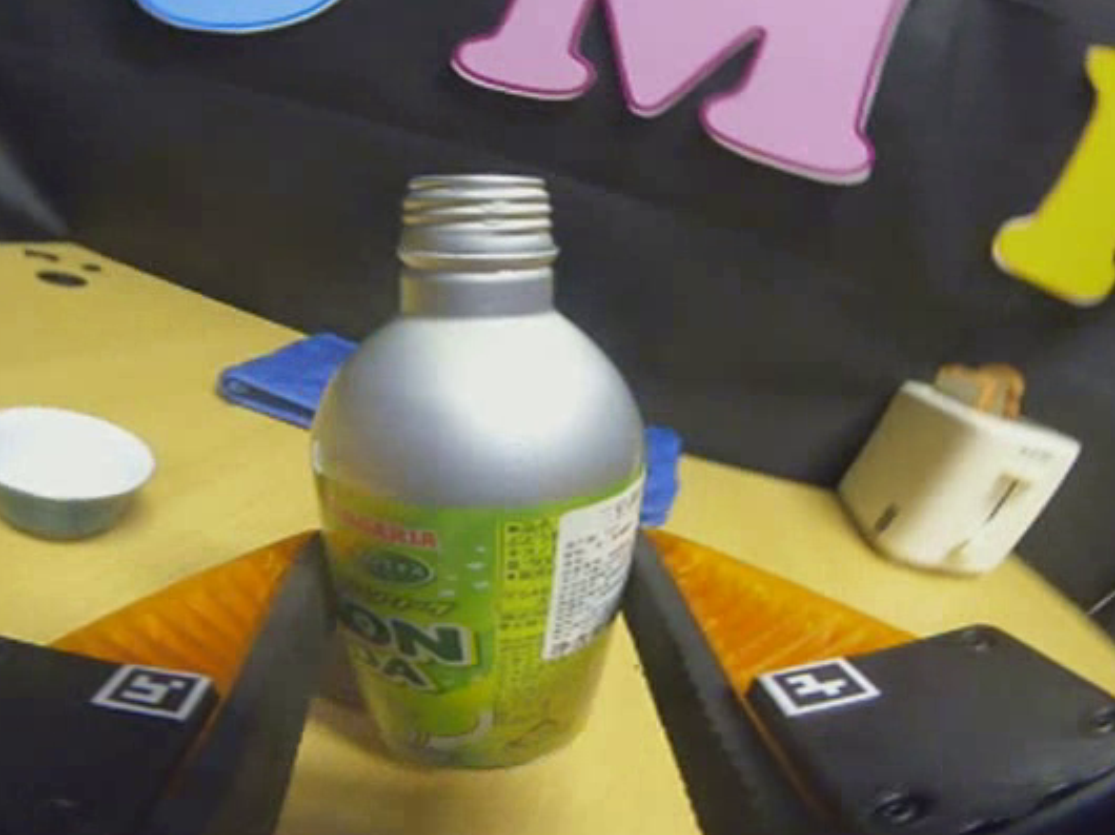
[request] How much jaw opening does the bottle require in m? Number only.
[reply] 0.063
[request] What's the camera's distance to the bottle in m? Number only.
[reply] 0.103
